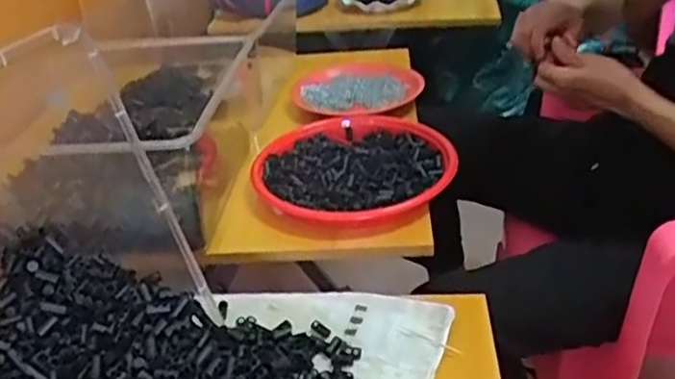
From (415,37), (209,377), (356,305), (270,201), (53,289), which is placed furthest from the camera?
(415,37)

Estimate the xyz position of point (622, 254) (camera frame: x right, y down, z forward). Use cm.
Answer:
(33.9, 7.7, 80.0)

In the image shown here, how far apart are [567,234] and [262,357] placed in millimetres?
957

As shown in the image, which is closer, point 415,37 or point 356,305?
point 356,305

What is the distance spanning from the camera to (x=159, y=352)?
1.617 feet

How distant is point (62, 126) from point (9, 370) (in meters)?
0.43

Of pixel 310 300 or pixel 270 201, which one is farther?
pixel 270 201

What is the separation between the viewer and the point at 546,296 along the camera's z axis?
0.79m

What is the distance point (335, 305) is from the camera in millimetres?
621

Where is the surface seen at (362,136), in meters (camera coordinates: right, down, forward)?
(0.034, -0.070, 0.887)

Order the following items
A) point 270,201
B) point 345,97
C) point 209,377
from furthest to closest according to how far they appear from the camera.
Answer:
point 345,97
point 270,201
point 209,377

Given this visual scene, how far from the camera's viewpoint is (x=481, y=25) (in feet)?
4.37

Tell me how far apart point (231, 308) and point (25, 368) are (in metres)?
0.19

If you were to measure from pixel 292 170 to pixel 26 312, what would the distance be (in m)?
0.35

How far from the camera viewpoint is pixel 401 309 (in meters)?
0.61

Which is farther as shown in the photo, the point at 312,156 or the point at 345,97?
the point at 345,97

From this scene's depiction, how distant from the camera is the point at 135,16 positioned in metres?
1.14

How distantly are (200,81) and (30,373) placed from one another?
27.13 inches

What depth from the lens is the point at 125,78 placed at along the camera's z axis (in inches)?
45.22

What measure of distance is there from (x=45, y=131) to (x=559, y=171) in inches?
31.44

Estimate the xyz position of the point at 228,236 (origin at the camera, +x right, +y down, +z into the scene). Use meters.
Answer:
(-0.124, 0.053, 0.765)

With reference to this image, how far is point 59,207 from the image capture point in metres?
0.71

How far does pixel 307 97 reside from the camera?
38.55 inches
